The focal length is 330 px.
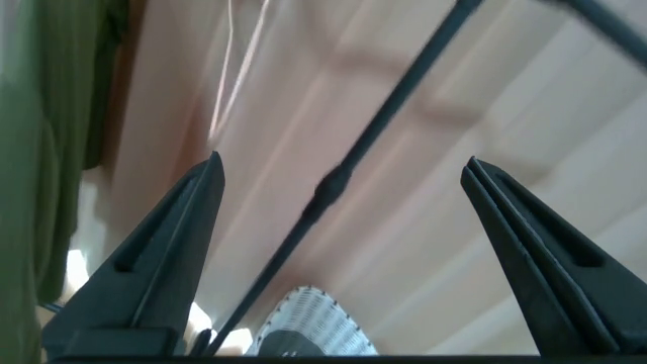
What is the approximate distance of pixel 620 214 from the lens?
0.609 metres

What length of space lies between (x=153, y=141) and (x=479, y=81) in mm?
592

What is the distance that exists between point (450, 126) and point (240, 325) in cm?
80.3

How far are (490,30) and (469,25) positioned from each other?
0.033 meters

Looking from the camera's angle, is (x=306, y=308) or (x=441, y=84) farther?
(x=306, y=308)

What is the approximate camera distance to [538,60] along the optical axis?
19.75 inches

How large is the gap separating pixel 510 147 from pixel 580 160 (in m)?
0.120

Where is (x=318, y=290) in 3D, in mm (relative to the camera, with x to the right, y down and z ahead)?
(-3, 251, 754)

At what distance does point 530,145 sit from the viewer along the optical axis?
0.593 meters

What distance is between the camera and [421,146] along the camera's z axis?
2.016ft

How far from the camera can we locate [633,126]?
52.9 cm

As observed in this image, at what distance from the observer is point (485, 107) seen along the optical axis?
22.02 inches

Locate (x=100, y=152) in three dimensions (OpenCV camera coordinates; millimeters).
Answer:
(-445, -59, 661)

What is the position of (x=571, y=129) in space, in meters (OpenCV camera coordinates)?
(0.433, -0.089, 0.558)

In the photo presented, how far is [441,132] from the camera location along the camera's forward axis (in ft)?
1.954

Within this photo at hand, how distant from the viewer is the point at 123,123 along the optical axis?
2.004 ft

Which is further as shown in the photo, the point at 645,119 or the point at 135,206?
the point at 135,206

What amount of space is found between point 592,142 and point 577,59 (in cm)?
15.5

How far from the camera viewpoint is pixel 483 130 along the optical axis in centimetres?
58.8

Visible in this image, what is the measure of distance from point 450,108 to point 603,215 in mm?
374
